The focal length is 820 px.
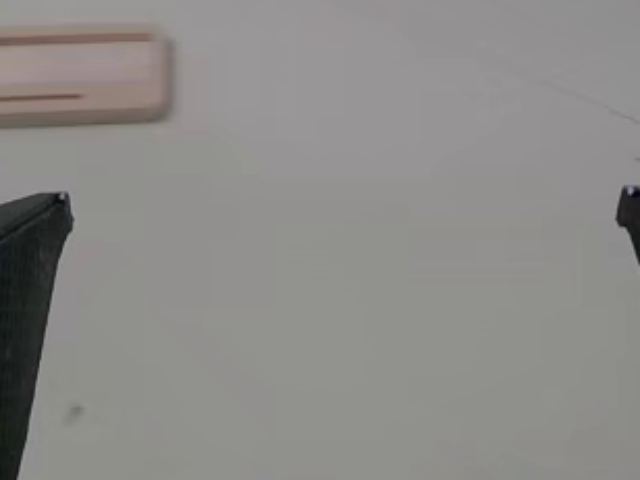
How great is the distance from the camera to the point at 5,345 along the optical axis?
0.262 ft

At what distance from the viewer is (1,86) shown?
0.980 feet

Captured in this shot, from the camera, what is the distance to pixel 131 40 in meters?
0.329

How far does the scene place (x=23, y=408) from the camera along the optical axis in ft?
0.285

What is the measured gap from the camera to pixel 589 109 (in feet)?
1.056

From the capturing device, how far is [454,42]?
1.141ft

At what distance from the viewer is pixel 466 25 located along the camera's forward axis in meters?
0.357

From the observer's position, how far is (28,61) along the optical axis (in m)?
0.314
